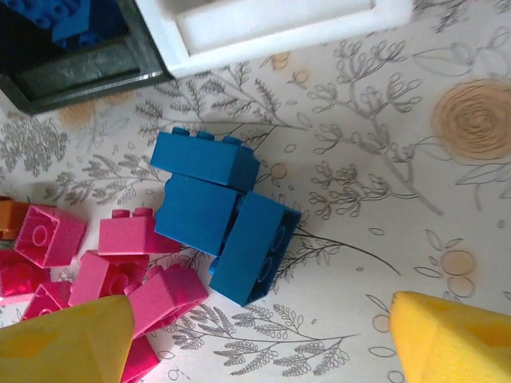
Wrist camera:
If you number the objects in this photo along a horizontal line so that the blue brick at (227, 163) gets a smaller number than the magenta pink brick at (124, 234), do you start counting from the right or left?
right
Knock the blue brick at (227, 163) into the magenta pink brick at (124, 234): which way does the magenta pink brick at (124, 234) go on camera, left or right?
left
If you index the photo as a matrix with rows counted from the top, does the magenta pink brick at (124, 234) sit in an earlier row than the blue brick at (227, 163)?
no
